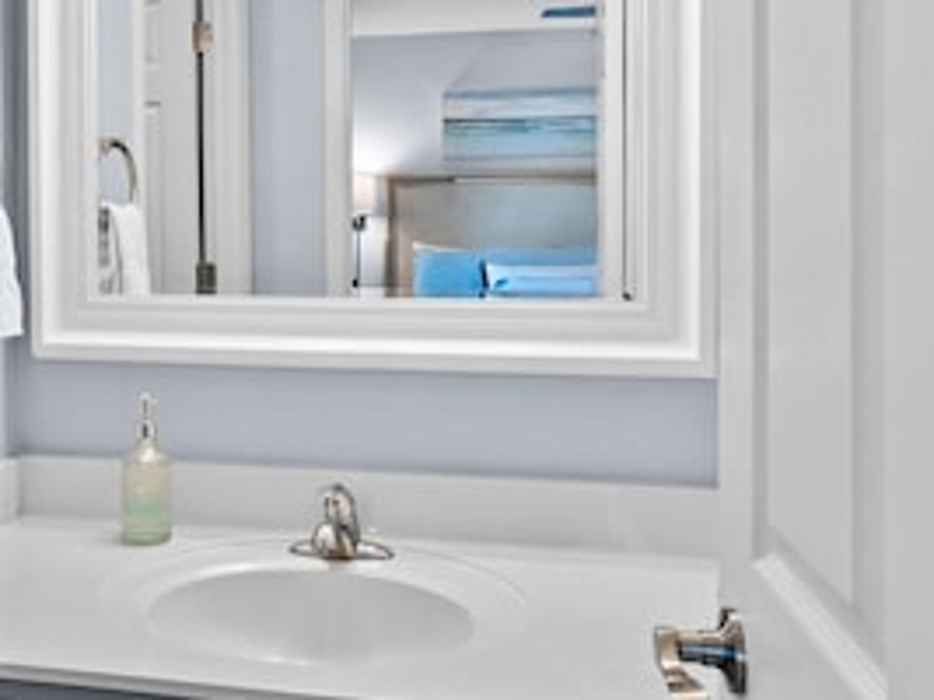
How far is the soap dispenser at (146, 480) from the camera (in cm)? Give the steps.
Edges: (146, 395), (146, 546)
True size ≈ 22.1 cm
Apparent size = 546 - 395 = 151 px
Focal length ≈ 1150 px
Depth = focal length · true size / apparent size = 1150 · 22.1 / 151 = 168.3 cm
